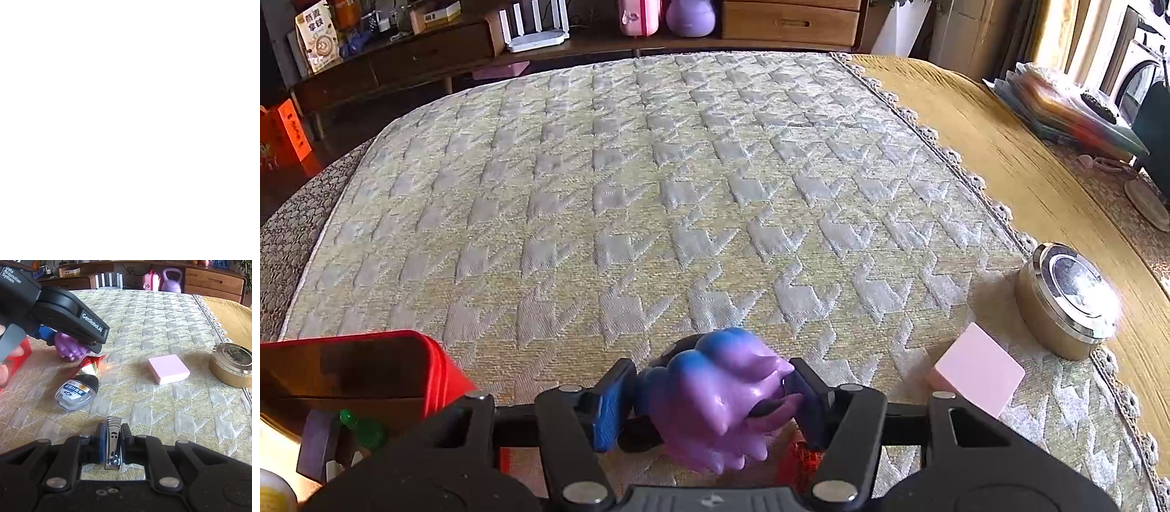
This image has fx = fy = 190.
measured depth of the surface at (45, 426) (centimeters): 18
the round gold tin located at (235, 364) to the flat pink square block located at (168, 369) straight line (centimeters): 9
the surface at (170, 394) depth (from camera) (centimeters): 21
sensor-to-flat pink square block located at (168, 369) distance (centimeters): 23
